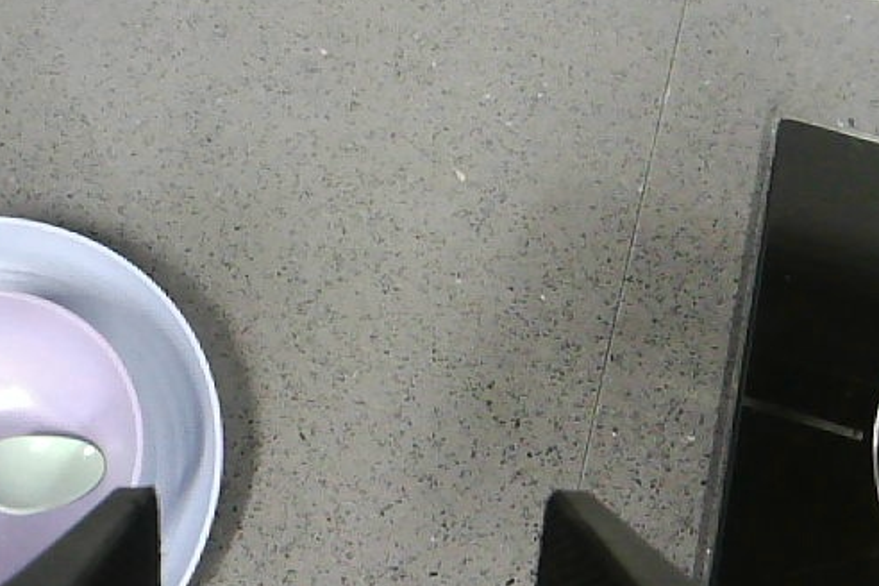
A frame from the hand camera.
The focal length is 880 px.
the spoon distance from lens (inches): 14.2
